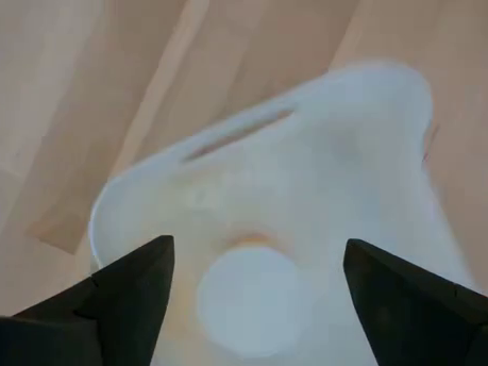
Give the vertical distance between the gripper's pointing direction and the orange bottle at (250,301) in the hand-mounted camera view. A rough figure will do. 3 inches down.
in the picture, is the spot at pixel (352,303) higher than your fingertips No.
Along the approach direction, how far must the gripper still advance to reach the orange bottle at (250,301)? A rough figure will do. 3 inches.
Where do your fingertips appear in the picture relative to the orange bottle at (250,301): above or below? Above.
